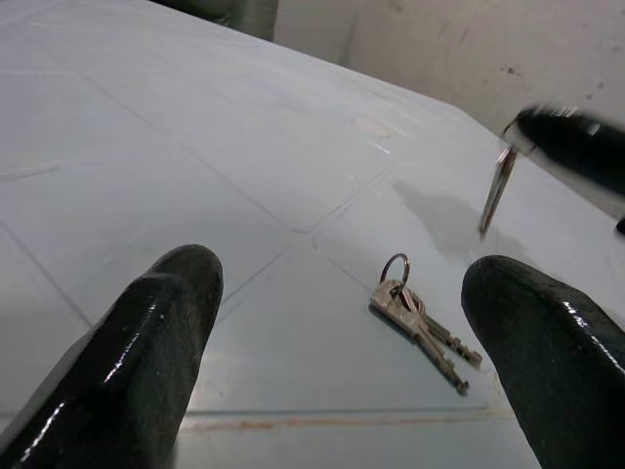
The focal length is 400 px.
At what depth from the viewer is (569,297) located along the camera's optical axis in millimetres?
73

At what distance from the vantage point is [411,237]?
257 millimetres

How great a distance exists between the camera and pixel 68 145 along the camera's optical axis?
0.206 m

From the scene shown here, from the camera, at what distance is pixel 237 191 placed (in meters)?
0.228

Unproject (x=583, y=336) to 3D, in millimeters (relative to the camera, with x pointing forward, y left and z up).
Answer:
(65, -43, -17)

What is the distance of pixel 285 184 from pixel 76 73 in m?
0.182

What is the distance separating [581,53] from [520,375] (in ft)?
3.219

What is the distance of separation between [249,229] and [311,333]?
69mm

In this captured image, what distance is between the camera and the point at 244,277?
16.9cm

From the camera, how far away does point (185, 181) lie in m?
0.218

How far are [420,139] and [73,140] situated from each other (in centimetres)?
40.1

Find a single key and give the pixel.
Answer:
(496, 190)

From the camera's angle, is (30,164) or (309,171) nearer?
(30,164)

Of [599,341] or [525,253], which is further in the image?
[525,253]

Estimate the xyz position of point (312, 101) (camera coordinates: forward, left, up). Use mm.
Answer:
(470, 7, 155)

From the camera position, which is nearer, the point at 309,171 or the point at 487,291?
the point at 487,291

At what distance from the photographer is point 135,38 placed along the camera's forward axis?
430 millimetres

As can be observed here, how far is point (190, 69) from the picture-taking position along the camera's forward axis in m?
0.404
